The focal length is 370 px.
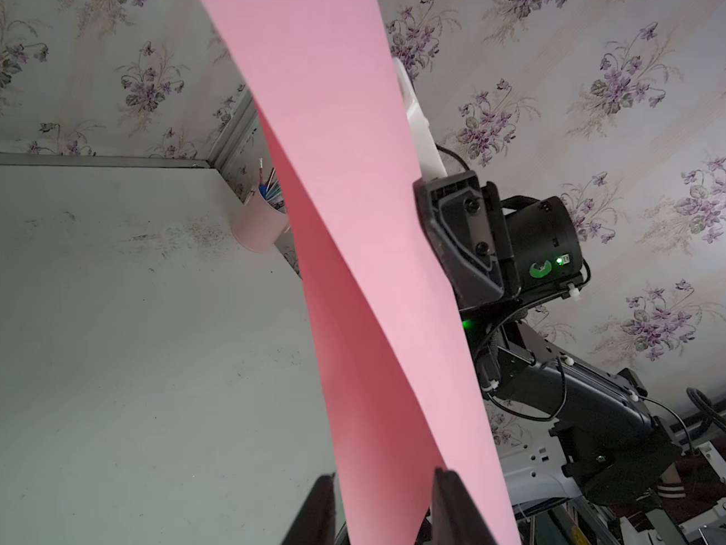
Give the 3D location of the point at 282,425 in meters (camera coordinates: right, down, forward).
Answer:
(-0.127, 0.232, 0.613)

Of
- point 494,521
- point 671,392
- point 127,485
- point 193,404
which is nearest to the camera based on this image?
point 494,521

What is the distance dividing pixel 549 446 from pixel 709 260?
42.4 centimetres

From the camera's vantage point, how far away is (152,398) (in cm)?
51.4

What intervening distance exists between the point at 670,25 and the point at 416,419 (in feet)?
2.46

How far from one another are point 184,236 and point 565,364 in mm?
664

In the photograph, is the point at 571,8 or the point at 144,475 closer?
the point at 144,475

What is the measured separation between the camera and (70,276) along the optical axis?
0.55m

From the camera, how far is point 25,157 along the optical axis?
623mm

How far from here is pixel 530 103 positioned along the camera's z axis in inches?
25.77

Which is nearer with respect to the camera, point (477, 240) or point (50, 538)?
point (477, 240)

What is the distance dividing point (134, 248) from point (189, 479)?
1.170 ft

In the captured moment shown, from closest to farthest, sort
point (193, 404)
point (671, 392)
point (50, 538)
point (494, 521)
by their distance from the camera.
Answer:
point (494, 521) → point (50, 538) → point (193, 404) → point (671, 392)

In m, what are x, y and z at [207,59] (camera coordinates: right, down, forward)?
(-0.295, -0.384, 0.749)

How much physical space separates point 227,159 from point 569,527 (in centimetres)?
127.1

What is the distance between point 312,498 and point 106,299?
1.939 ft

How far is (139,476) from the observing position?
453 millimetres

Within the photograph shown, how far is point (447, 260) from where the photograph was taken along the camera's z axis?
15.8 cm

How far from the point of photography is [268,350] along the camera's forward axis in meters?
0.69

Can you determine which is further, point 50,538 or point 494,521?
point 50,538

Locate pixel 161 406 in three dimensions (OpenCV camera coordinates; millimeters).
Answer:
(-265, 167, 516)

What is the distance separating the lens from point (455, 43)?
0.69m

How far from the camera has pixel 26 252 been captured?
0.53 m
